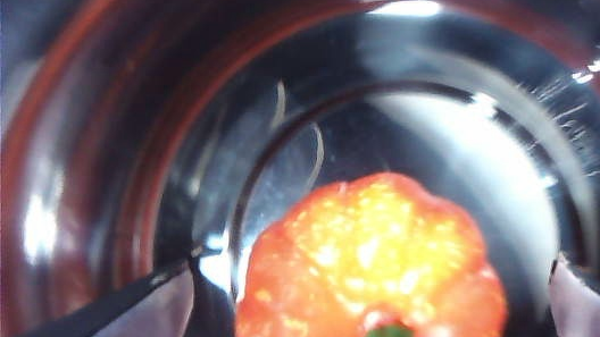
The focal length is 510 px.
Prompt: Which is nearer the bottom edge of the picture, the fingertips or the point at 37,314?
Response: the point at 37,314

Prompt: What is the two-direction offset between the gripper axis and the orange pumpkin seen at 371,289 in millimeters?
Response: left by 0 and down by 3

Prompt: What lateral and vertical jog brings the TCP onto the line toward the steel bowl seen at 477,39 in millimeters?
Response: right by 39 and up by 50

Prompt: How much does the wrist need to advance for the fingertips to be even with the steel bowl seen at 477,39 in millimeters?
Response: 81

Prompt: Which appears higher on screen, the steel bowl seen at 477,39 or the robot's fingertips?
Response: the steel bowl seen at 477,39

